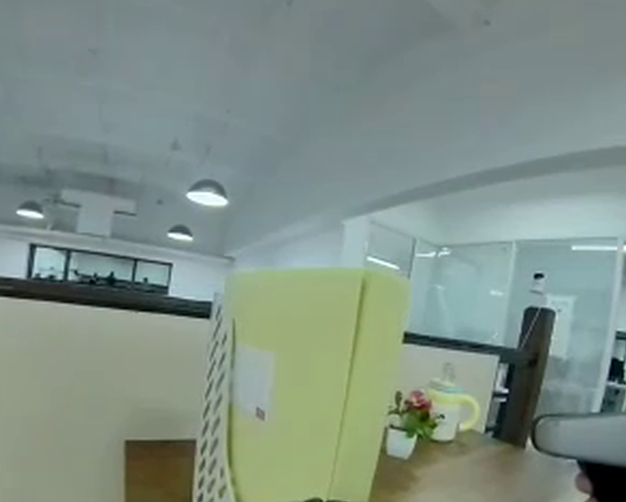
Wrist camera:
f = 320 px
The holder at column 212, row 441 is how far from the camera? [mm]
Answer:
282 millimeters.
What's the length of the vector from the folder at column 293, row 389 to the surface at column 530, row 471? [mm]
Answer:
776 millimeters.
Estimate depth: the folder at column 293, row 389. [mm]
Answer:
197 millimeters.
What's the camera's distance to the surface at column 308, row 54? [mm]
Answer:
3232 millimeters.
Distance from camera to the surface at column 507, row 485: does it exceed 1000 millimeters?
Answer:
No.
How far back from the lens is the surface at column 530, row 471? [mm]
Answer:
559 millimeters.
